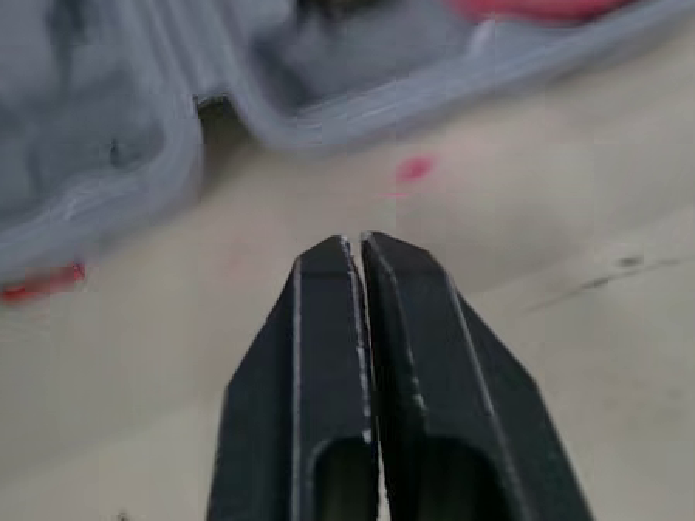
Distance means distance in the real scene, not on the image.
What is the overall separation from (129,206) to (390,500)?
8.0 centimetres

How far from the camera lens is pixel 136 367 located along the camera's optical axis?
0.124 metres

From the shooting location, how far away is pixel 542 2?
12.7 cm

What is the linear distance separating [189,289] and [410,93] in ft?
0.204

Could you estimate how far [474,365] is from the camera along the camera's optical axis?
6.7 centimetres

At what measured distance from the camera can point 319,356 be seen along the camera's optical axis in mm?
66

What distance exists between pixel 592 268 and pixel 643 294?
0.011 meters

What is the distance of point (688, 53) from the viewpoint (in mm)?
138

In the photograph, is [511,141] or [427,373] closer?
[427,373]

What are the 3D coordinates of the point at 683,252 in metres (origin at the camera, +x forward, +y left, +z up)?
(0.133, -0.071, 0.002)

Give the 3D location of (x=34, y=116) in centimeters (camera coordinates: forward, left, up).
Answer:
(12.9, 7.0, 3.2)

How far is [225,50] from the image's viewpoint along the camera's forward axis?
130mm

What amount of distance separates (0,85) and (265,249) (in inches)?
2.84

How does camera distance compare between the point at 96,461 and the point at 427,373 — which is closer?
the point at 427,373

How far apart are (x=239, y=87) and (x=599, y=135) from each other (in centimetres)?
7.9

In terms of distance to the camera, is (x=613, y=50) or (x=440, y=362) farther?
(x=613, y=50)

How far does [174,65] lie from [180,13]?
13 millimetres

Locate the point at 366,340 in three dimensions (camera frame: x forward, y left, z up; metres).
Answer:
(0.068, -0.002, -0.009)

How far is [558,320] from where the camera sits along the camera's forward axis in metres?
0.129

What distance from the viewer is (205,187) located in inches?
5.18

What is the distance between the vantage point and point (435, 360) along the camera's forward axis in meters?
0.066
